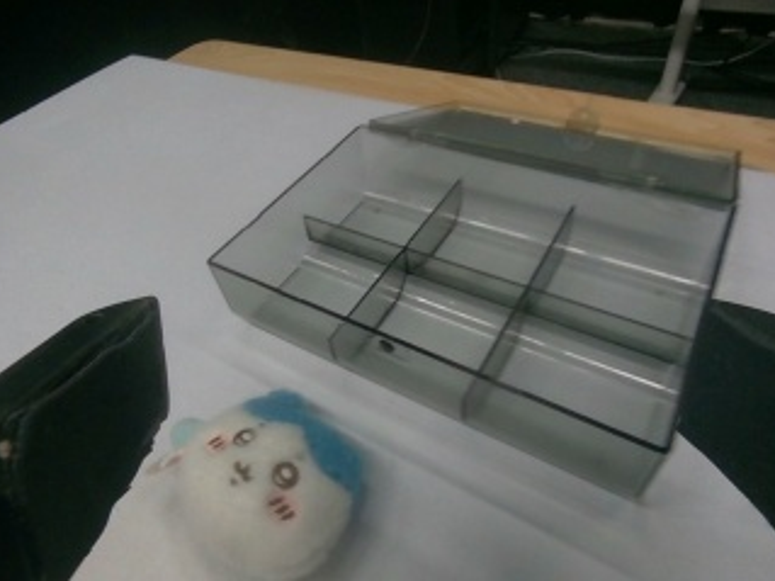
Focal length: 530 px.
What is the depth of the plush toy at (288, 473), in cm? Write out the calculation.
Actual span ≈ 5.8 cm
Endpoints: (189, 527), (348, 442)
Apparent span = sqrt((348 - 189)^2 + (527 - 442)^2) = 180 px
Depth = focal length * actual span / apparent span = 530 * 5.8 / 180 = 17.1 cm
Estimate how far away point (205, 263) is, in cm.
29.5
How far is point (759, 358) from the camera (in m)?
0.072
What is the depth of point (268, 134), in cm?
39.1
